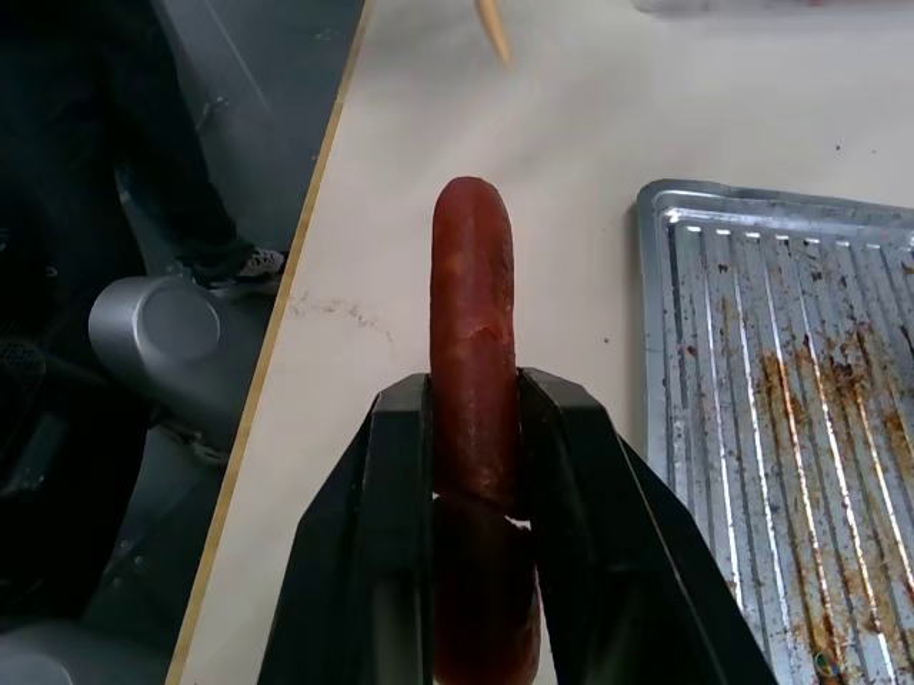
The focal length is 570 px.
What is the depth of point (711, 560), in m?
0.062
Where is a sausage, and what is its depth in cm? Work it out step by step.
Pixel: (474, 371)
Edges: (429, 346), (512, 343)
Apparent size = √((512 - 429)² + (346 - 343)²) = 83 px
Actual size ≈ 1.4 cm
Depth = focal length × actual size / apparent size = 570 × 1.4 / 83 = 9.6 cm
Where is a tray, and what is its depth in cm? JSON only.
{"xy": [779, 293], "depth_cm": 22.7}
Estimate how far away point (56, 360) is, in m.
0.329
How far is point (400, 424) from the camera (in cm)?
7.7
